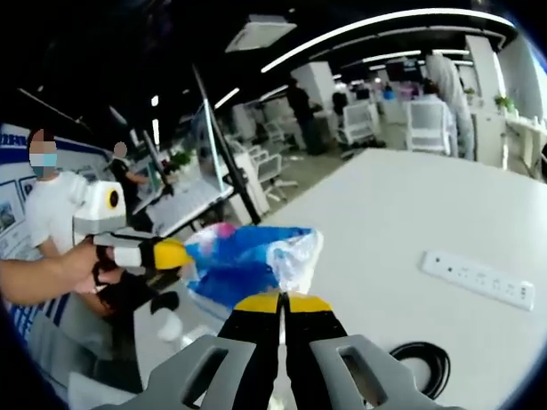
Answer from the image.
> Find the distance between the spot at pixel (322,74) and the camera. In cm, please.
354.7
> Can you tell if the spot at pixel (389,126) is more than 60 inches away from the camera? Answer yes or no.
yes
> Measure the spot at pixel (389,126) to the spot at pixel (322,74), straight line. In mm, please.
2031
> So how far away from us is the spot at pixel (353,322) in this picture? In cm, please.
22.6
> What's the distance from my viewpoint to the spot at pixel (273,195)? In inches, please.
100.0
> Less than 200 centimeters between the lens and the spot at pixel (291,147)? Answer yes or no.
no
